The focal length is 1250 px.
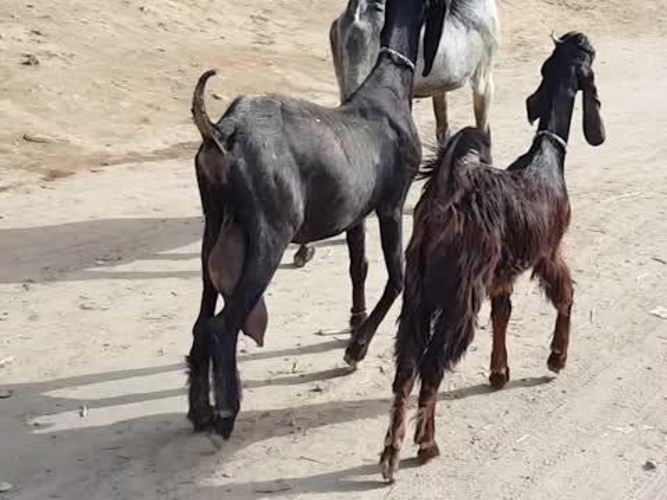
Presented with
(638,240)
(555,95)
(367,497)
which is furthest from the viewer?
(638,240)

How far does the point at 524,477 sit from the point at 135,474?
174 centimetres

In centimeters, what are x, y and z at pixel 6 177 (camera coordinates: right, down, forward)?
(-270, -60, 1042)

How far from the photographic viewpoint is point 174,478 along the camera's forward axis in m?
5.56

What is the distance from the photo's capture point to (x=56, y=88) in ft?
41.1

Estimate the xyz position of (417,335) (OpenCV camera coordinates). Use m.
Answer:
(0.37, 0.37, 5.49)

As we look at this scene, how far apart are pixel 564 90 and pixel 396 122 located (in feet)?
3.03

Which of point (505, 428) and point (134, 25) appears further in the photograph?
point (134, 25)

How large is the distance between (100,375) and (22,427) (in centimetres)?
70

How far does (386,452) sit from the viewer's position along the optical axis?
547 cm

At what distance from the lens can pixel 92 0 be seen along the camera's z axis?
14724 mm

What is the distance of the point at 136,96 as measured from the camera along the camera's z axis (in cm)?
1278

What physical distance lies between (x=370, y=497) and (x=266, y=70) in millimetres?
9126

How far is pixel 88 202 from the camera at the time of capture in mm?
9636

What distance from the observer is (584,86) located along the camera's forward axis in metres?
6.61

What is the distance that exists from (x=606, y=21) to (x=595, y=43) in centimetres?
166

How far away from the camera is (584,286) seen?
311 inches

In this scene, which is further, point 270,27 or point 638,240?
point 270,27

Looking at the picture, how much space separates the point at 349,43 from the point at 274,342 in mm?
2552

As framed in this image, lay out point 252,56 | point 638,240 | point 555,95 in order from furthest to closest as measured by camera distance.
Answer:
point 252,56
point 638,240
point 555,95

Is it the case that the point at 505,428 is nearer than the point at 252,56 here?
Yes

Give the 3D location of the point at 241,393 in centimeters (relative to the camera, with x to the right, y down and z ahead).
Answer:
(-42, 65, 565)

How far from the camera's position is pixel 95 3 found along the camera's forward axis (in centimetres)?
1468
